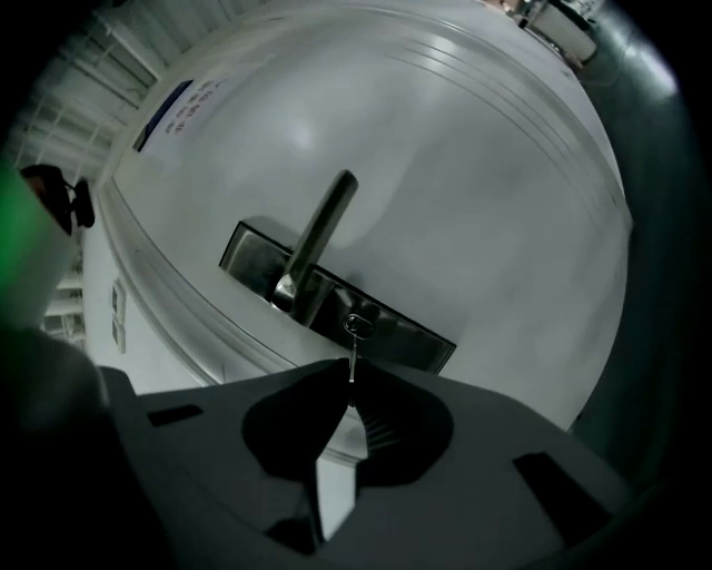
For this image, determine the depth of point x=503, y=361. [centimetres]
19.6cm

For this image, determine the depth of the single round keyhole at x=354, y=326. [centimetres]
19.4cm

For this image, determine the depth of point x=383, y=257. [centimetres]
19.7cm

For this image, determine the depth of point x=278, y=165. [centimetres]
19.8cm

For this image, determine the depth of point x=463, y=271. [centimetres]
19.4cm

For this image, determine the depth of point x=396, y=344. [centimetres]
19.4cm

